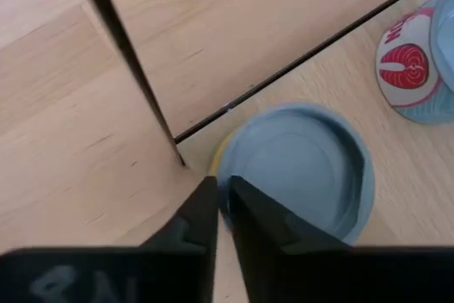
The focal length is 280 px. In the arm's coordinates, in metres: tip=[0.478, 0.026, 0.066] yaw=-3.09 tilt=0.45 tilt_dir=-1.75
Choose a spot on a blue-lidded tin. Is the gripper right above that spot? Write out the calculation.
Blue-lidded tin: at (425, 47)
Where the gripper would land: (201, 185)
Gap right in the image ≈ 0.088 m
Gap up in the image ≈ 0.063 m
Image right, in the arm's axes = (cos(yaw), sin(yaw)) = (cos(-3.09), sin(-3.09)) = (-0.999, -0.052)
Image up, in the arm's axes = (-sin(yaw), cos(yaw)) = (0.052, -0.999)
Move = gap right · image right + gap up · image up = 0.088 · (-0.999, -0.052) + 0.063 · (0.052, -0.999) = (-0.085, -0.068) m
New position = tip + move = (0.478, 0.026) + (-0.085, -0.068) = (0.393, -0.042) m
Length of the move = √((-0.085)² + (-0.068)²) = 0.109 m
Lined up (within 0.02 m)? 0.109 ≥ 0.02, so no
